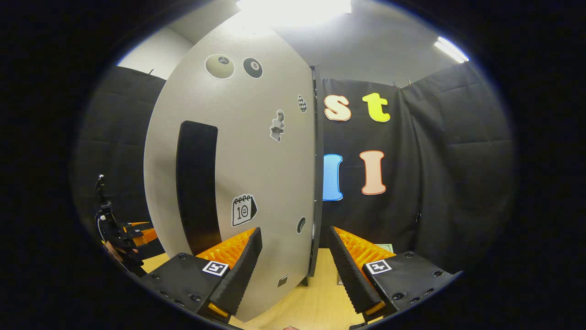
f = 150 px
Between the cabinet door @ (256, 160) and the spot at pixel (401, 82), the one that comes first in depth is the cabinet door @ (256, 160).
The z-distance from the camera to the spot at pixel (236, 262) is 77 mm.
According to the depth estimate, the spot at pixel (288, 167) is 250 mm from the camera.
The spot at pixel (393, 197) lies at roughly 725 mm from the camera.
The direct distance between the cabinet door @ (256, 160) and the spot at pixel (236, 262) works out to 137 mm.
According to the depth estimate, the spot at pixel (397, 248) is 644 mm from the camera.
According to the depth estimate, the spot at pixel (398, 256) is 62 mm from the camera.
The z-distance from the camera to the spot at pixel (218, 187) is 132 mm.
